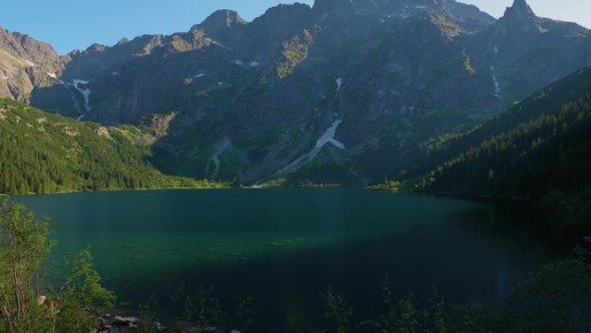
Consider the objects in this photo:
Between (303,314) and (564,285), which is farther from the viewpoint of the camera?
(303,314)

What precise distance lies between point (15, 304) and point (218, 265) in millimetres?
42811

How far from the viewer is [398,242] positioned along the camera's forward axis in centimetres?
7757

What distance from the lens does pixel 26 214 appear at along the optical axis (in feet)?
67.4

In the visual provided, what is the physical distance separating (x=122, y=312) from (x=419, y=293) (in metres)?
33.4

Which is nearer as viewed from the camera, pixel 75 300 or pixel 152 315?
pixel 75 300

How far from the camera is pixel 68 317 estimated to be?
1819cm

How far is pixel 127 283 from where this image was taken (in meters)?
50.8

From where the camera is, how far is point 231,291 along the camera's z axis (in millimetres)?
47997

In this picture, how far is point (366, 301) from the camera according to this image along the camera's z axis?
44.9 meters

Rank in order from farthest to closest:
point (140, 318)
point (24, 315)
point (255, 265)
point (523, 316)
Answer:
point (255, 265)
point (140, 318)
point (523, 316)
point (24, 315)

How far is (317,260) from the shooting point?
6465cm

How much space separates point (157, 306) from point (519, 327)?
34.9m

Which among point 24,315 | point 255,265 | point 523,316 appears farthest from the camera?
point 255,265

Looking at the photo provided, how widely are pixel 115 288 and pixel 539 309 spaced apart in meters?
45.6

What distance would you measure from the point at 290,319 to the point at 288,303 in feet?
14.1

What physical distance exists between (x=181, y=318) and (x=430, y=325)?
23950 millimetres

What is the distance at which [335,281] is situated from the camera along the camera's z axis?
52.0 meters

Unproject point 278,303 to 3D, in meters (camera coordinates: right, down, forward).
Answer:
(-1.99, 15.14, 43.49)

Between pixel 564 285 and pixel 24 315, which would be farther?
pixel 564 285

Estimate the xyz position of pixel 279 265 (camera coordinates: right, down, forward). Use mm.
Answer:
(-2606, 15273, 60689)

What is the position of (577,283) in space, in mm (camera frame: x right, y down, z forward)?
(13153, 5501, 19751)

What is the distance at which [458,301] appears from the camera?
4475 cm
